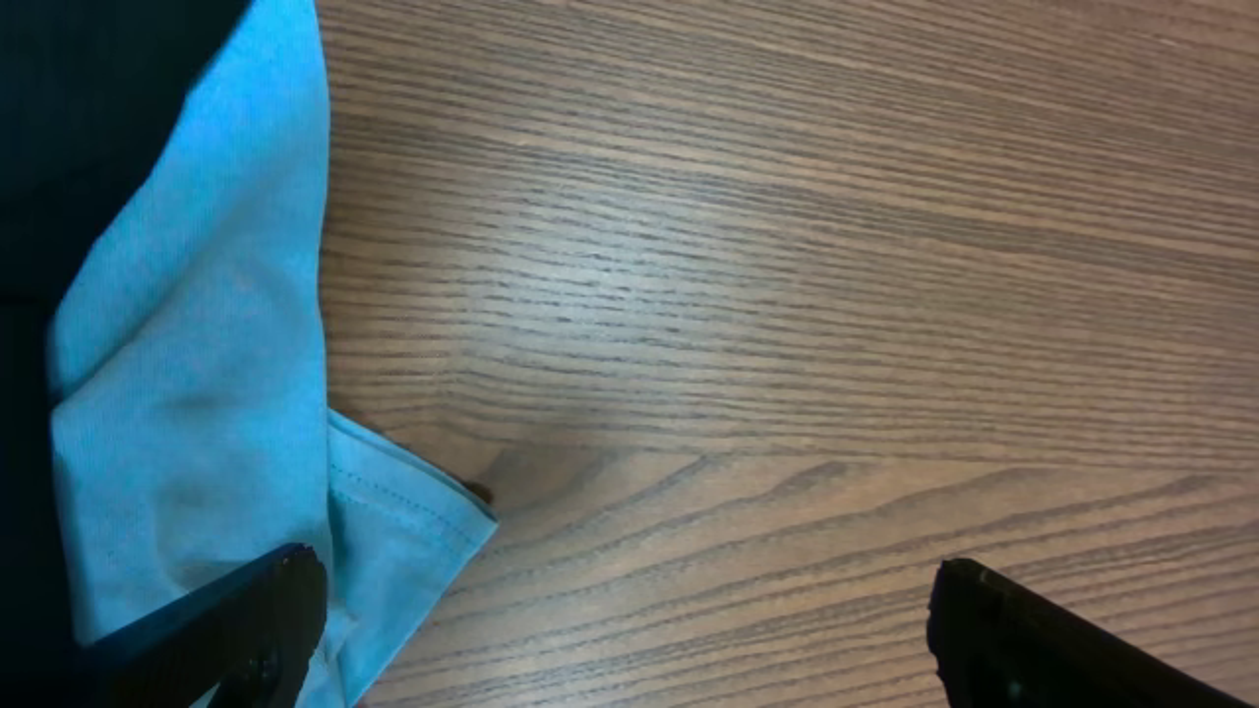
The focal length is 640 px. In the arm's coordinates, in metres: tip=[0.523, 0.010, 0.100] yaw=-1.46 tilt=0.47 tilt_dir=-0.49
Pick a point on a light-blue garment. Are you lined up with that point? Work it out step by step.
Light-blue garment: at (217, 469)
Going straight down, the gripper lands at: (534, 440)
Gap right in the image ≈ -0.083 m
Gap up in the image ≈ -0.002 m
Image right, in the arm's axes = (cos(yaw), sin(yaw)) = (cos(-1.46), sin(-1.46)) = (0.111, -0.994)
Image up, in the arm's axes = (-sin(yaw), cos(yaw)) = (0.994, 0.111)
Move = gap right × image right + gap up × image up = -0.083 × (0.111, -0.994) + (-0.002) × (0.994, 0.111) = (-0.011, 0.082) m
New position = tip + move = (0.523, 0.010) + (-0.011, 0.082) = (0.512, 0.092) m
Distance to move = √((-0.011)² + 0.082²) = 0.083 m
Lined up (within 0.02 m)? 0.083 ≥ 0.02, so no
